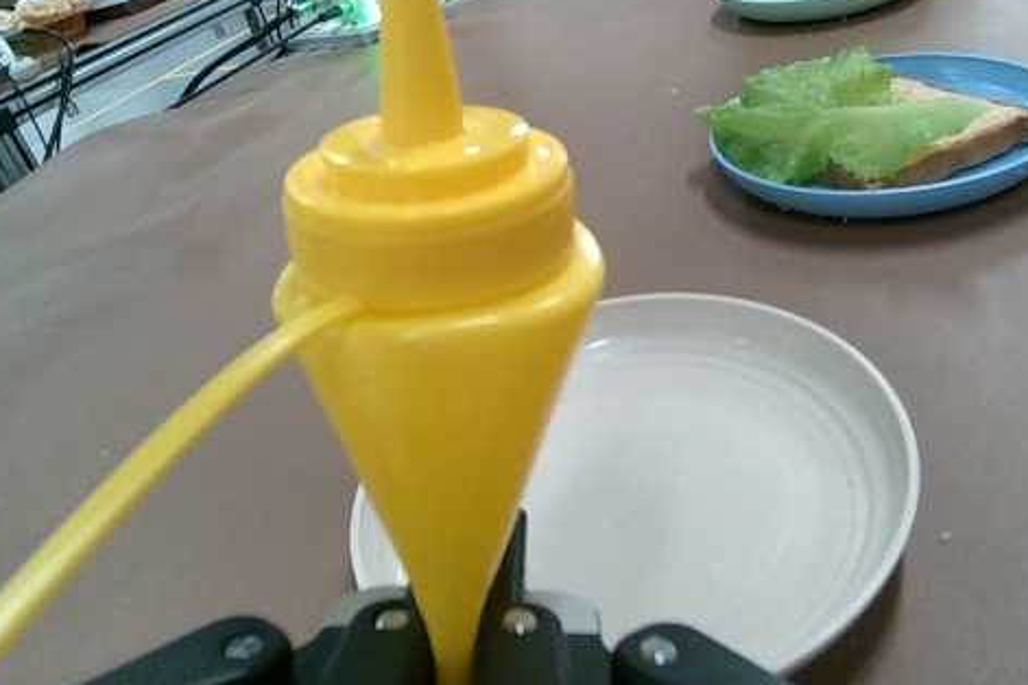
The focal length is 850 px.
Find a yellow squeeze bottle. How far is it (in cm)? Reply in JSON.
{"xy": [433, 206], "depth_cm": 10.1}
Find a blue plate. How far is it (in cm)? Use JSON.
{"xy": [1000, 79], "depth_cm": 50.8}
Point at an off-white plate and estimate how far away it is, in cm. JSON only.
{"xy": [723, 487], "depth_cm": 30.0}
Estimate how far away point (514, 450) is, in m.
0.113
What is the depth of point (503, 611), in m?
0.119
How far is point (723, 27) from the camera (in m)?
0.788
